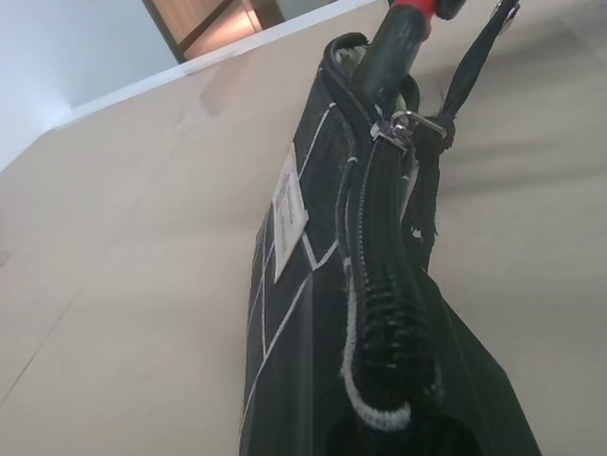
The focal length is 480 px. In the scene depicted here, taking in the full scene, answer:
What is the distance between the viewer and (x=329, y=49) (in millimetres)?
152

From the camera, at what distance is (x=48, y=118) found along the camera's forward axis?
0.835 metres

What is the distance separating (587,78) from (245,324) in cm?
23.3

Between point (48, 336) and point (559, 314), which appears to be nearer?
point (559, 314)

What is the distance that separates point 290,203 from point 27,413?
20.3 centimetres

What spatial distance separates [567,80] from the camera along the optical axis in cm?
27.3

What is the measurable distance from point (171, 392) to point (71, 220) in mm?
289

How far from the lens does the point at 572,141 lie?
23.0 cm

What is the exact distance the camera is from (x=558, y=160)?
0.733ft

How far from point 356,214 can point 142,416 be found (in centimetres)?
17.5

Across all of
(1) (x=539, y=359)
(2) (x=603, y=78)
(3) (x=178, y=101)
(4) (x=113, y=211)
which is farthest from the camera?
(3) (x=178, y=101)

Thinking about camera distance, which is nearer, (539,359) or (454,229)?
(539,359)

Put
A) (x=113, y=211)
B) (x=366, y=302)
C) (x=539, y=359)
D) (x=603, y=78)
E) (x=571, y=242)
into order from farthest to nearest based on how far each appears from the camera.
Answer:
(x=113, y=211) > (x=603, y=78) > (x=571, y=242) > (x=539, y=359) > (x=366, y=302)

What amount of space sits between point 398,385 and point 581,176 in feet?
0.629

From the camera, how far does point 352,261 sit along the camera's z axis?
73 mm

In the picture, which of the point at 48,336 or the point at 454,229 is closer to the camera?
the point at 454,229

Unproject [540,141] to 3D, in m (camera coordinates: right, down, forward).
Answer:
(0.121, -0.045, 0.240)

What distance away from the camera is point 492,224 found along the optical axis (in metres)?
0.209

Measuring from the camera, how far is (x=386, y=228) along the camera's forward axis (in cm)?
7.7

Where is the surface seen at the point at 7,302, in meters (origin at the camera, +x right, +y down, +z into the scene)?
(-0.226, 0.057, 0.364)

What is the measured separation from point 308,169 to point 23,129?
2.638ft

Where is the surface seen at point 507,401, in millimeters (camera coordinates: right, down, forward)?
(29, 25, 66)

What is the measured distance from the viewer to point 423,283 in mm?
71
